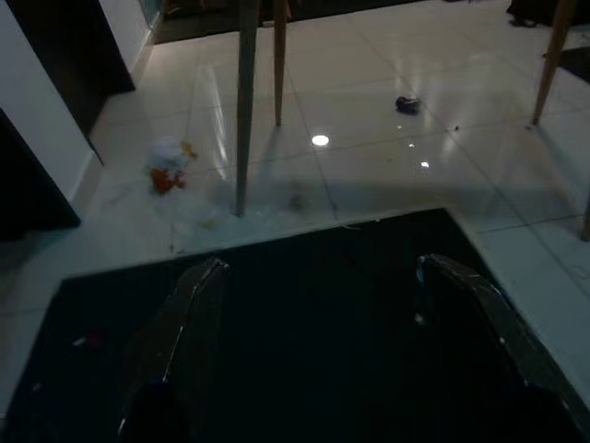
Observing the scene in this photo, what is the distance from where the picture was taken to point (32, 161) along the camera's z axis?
1.098 m

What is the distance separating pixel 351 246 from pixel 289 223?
21.3cm

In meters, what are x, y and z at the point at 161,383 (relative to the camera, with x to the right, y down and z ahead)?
(-0.024, 0.028, 0.065)

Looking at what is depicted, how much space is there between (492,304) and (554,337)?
987mm

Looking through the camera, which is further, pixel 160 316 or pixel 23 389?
pixel 23 389

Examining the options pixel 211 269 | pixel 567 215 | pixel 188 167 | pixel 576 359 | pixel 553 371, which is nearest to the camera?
pixel 553 371

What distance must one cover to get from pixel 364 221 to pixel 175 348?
1112 millimetres

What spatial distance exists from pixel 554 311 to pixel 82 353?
45.49 inches

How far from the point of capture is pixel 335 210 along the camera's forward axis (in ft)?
3.964

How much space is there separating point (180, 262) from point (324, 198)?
0.496 metres

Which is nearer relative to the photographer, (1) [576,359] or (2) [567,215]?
(1) [576,359]

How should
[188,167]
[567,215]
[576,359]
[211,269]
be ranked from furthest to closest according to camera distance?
[188,167]
[567,215]
[576,359]
[211,269]

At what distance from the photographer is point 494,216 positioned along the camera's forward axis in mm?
1132

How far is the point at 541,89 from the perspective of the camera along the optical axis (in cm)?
133.0

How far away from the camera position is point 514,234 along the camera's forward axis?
1.076 m

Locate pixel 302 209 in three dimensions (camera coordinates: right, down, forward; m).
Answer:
(0.012, -0.037, 1.225)

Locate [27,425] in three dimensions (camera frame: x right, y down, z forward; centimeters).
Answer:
(-59.0, 44.3, 81.8)

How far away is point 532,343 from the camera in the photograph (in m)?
0.072

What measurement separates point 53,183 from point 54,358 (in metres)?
0.548

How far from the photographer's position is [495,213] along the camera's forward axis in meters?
1.141

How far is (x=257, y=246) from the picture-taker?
3.687 feet

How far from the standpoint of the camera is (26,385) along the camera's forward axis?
88.6cm

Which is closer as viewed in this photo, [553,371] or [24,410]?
[553,371]
